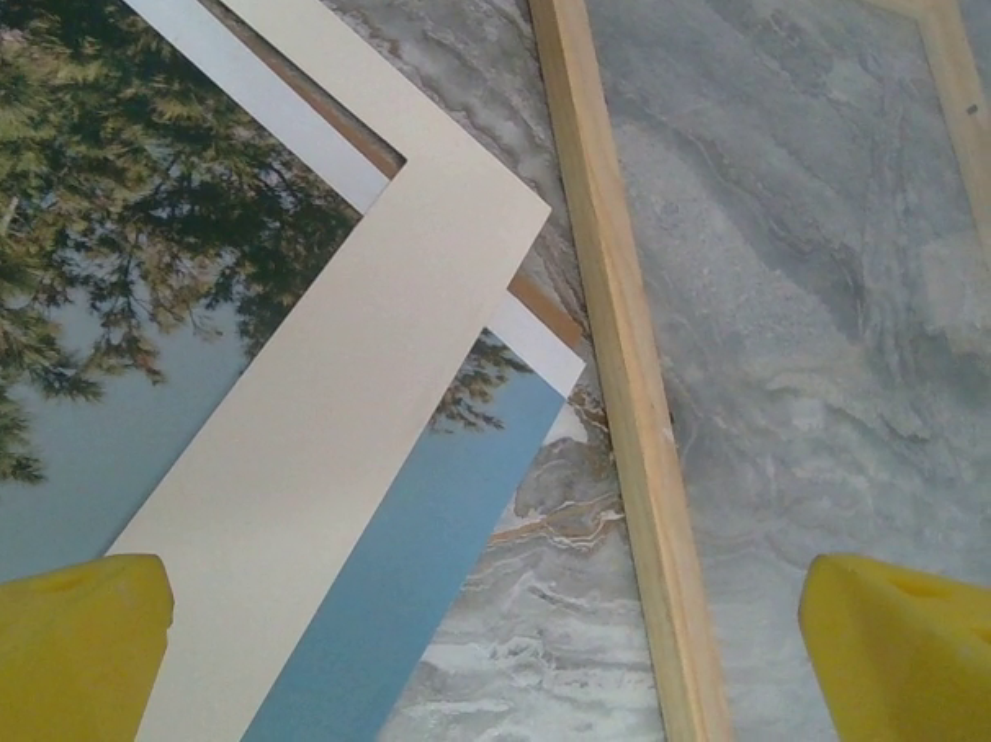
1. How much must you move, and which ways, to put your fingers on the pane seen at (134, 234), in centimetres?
left by 9.0 cm, up by 2.8 cm and forward by 9.0 cm
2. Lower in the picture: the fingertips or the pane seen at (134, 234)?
the fingertips
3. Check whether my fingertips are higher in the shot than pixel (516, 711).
yes
